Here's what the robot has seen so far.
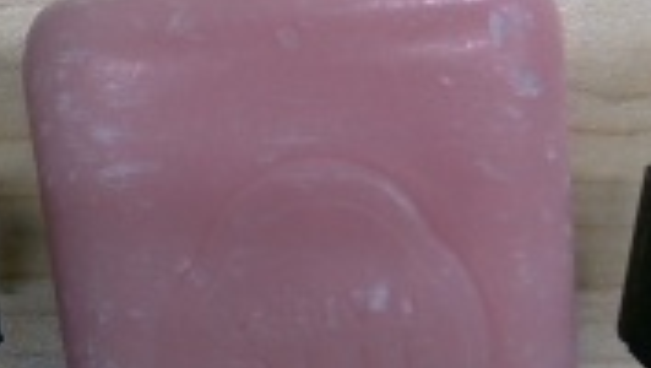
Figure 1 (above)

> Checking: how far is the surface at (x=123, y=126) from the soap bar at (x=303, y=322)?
1.0 inches
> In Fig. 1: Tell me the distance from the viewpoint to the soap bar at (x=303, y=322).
2.9 inches
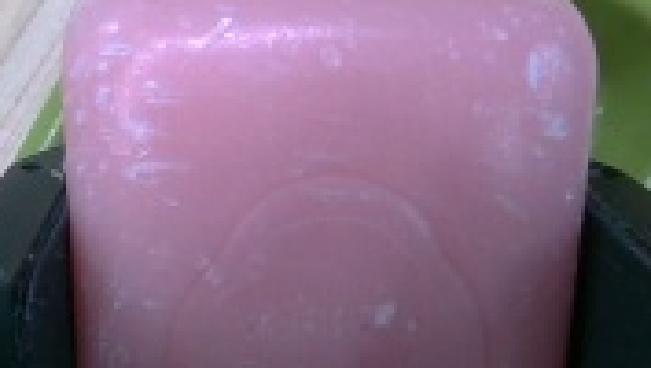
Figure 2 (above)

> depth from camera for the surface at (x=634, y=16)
4.9 inches
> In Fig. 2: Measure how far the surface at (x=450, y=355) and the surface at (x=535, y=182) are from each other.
0.7 inches
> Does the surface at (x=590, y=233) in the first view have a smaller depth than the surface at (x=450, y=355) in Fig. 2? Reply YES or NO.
NO
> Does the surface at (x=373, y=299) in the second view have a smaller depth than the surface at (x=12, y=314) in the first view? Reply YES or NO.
YES
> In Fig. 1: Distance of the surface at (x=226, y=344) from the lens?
2.9 inches
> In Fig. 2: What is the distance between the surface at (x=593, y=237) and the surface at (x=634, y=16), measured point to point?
2.1 inches
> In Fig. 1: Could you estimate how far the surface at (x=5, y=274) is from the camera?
3.9 inches
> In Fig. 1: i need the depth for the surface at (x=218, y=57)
2.8 inches
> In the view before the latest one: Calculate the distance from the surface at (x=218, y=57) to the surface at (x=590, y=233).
2.4 inches
